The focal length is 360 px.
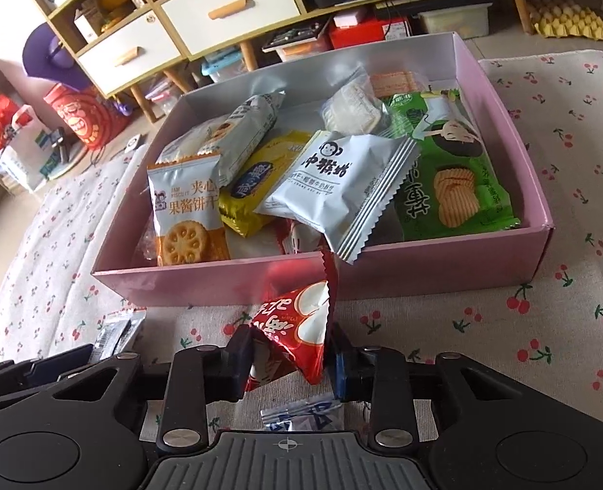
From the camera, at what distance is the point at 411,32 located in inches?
33.25

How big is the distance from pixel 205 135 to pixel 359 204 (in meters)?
0.16

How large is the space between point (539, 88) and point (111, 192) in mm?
421

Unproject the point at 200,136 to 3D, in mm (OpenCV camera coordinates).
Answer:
(-77, -83, 260)

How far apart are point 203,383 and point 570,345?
0.16 metres

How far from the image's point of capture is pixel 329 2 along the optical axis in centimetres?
79.7

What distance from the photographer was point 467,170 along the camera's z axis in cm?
16.0

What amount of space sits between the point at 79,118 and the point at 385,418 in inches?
61.41

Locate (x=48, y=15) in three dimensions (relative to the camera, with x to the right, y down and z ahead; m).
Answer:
(-0.834, -0.770, 0.801)

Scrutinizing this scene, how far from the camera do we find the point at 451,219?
0.512 feet

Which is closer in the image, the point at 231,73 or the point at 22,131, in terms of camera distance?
the point at 231,73

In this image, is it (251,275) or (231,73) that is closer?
(251,275)

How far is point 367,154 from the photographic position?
6.09 inches

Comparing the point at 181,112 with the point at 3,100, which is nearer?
the point at 181,112

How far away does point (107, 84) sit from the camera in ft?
3.42

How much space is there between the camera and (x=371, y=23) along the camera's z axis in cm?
83.8

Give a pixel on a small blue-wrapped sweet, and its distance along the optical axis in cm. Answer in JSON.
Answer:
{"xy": [307, 413], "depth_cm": 15.0}

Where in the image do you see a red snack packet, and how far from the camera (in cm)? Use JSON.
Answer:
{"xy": [298, 318], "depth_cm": 12.8}

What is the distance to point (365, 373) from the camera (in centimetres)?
8.9
